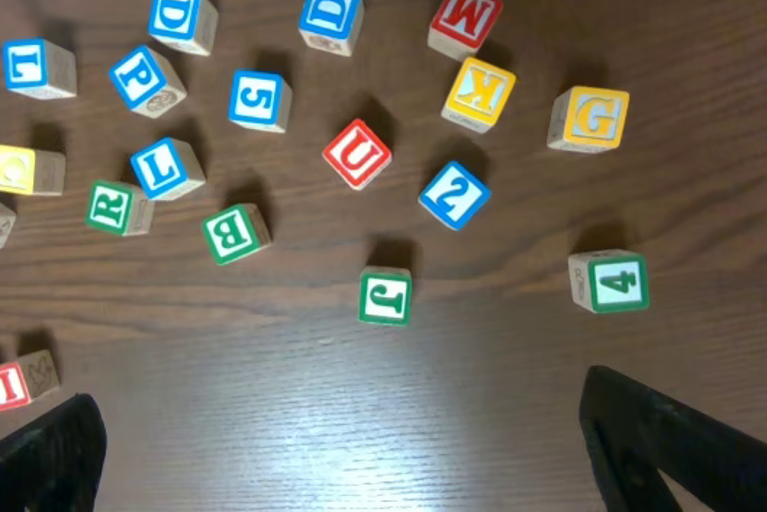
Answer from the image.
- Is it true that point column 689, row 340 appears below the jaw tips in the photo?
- No.
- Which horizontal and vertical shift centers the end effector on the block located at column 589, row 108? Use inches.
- 5.6 in to the right and 1.4 in up should do it.
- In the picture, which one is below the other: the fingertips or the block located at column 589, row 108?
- In the picture, the fingertips are below the block located at column 589, row 108.
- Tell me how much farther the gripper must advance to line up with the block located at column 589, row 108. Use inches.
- Roughly 7.6 in.
